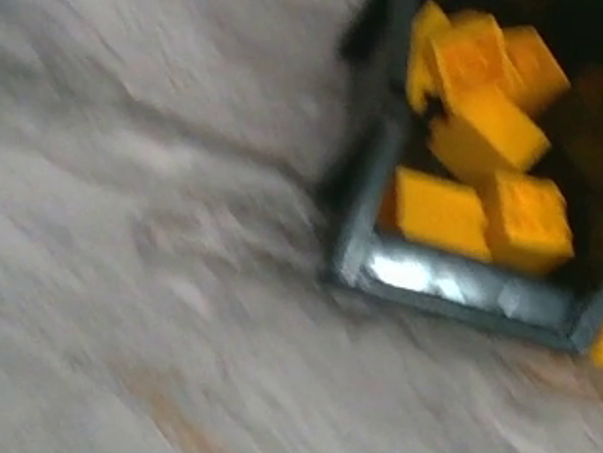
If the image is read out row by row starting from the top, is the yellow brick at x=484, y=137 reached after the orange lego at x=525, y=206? no
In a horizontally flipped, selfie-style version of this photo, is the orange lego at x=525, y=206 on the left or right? left
